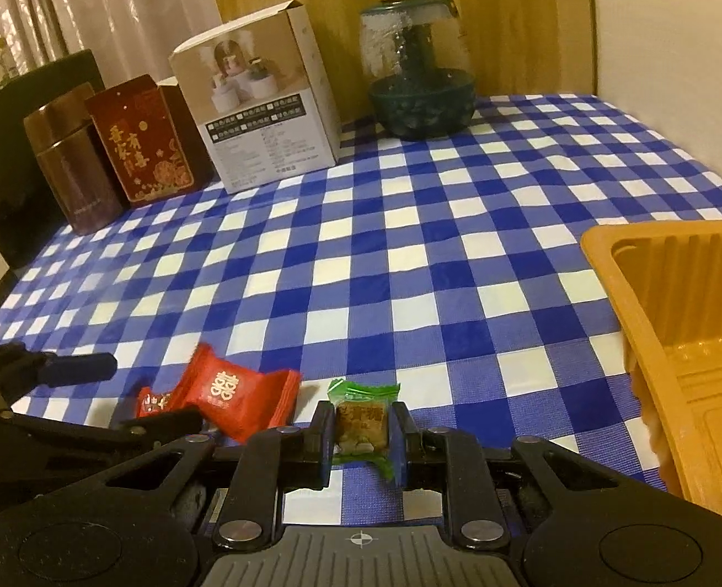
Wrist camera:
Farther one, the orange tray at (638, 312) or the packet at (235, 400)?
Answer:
the packet
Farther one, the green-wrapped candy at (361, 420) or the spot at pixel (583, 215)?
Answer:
the spot at pixel (583, 215)
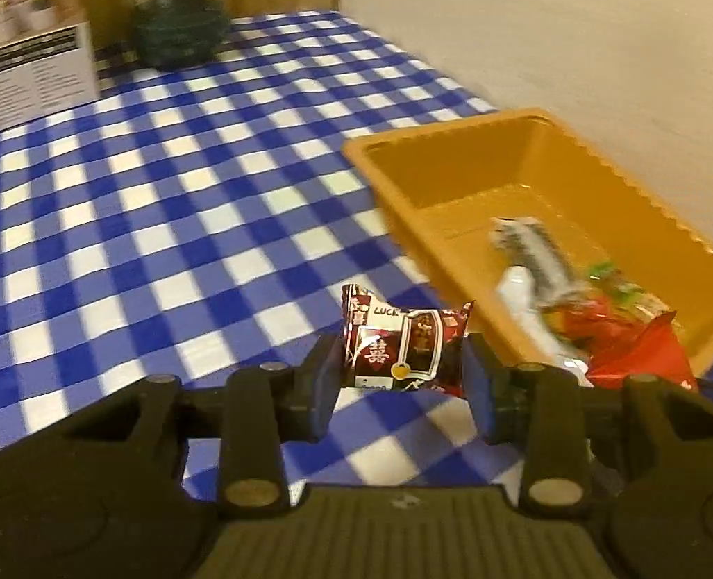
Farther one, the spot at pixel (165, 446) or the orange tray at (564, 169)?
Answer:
the orange tray at (564, 169)
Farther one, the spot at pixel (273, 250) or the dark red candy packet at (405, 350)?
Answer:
the spot at pixel (273, 250)
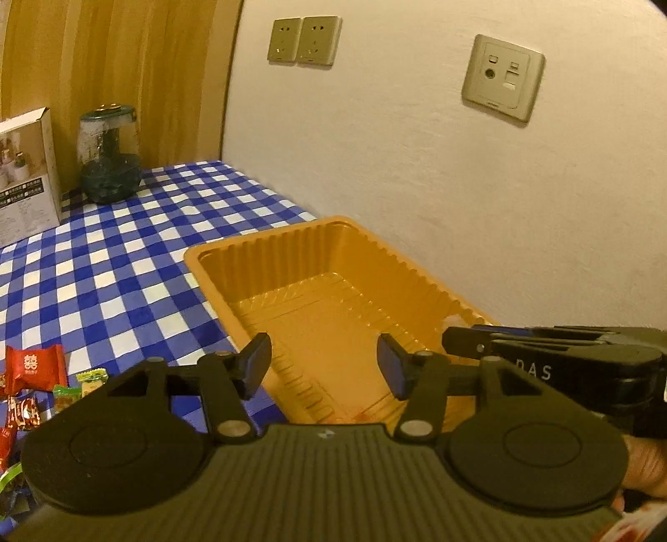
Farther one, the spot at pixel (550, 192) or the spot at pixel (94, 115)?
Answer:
the spot at pixel (94, 115)
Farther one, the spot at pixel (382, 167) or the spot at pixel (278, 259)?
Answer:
the spot at pixel (382, 167)
